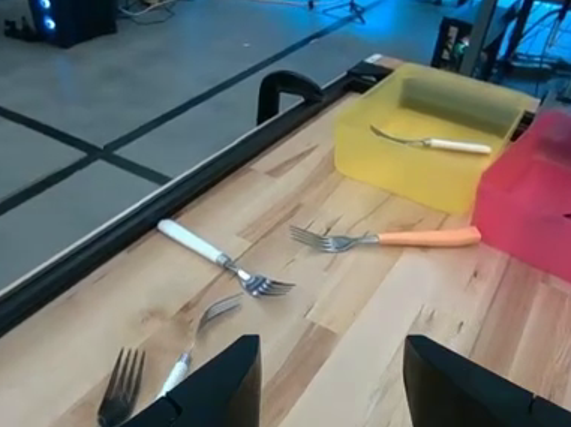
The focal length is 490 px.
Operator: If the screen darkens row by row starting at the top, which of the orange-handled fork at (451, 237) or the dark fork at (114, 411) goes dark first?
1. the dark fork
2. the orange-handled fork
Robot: 2.
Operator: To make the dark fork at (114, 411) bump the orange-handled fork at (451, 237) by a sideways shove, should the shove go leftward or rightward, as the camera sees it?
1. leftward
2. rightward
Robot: 2.
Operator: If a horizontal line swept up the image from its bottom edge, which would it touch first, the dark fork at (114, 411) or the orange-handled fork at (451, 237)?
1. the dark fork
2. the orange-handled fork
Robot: 1.
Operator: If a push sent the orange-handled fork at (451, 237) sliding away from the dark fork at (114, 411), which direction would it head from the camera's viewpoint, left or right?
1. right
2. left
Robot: 1.
